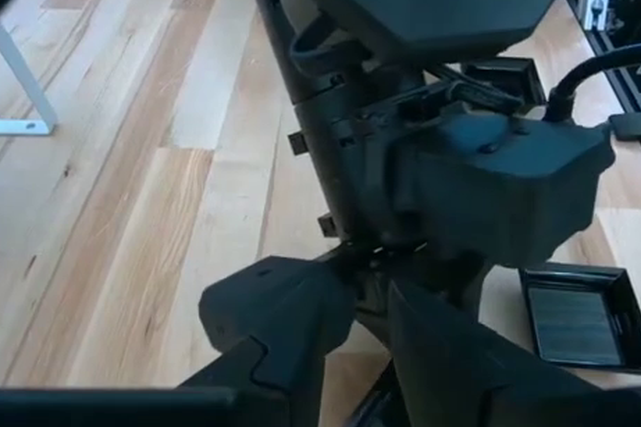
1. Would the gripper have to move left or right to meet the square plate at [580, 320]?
Right
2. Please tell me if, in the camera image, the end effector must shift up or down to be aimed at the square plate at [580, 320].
Down
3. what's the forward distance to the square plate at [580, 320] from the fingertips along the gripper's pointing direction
4.7 in
